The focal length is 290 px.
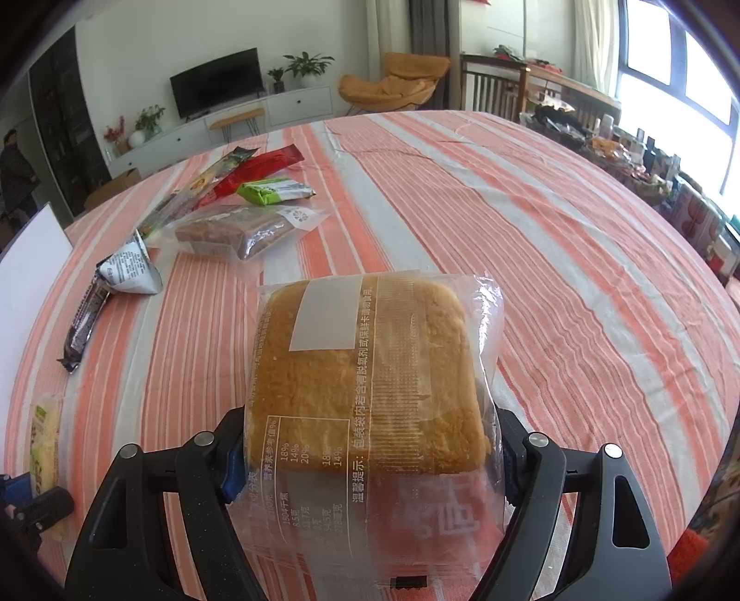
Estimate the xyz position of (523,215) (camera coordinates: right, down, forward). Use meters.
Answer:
(0.133, -0.077, 0.208)

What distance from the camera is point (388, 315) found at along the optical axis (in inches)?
3.50

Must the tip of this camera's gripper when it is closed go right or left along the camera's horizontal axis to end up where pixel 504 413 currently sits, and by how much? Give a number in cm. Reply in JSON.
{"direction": "right", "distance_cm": 4.6}

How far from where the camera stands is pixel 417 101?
145.3cm

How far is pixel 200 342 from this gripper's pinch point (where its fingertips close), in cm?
10.0

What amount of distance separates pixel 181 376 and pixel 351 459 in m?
0.117

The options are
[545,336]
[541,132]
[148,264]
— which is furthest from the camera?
[541,132]

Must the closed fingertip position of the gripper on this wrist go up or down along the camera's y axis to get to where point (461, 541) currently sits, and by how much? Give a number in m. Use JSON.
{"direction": "down", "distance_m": 0.031}

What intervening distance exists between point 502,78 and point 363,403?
2140 millimetres

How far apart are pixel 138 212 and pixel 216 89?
8.431ft

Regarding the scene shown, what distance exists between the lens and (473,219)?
20.4 cm

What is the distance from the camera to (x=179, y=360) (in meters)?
0.137

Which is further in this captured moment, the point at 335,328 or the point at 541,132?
the point at 541,132

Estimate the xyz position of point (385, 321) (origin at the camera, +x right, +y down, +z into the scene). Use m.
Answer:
(0.006, 0.005, 0.088)

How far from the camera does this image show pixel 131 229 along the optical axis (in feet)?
0.854

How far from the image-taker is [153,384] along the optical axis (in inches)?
4.97

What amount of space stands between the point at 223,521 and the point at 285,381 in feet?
0.146

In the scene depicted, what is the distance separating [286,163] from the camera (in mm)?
270

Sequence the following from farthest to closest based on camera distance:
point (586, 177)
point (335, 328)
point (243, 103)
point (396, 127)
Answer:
point (243, 103), point (396, 127), point (586, 177), point (335, 328)

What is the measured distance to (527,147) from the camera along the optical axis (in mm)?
342

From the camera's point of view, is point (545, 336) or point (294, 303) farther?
point (545, 336)

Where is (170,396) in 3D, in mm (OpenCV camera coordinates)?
(-105, 49, 122)

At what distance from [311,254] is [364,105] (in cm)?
182.9

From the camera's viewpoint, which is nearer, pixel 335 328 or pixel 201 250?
pixel 335 328

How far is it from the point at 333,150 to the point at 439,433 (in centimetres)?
35.1

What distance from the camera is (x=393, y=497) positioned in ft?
0.203

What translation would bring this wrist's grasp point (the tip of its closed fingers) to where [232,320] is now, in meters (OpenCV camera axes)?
(-0.079, -0.028, 0.024)
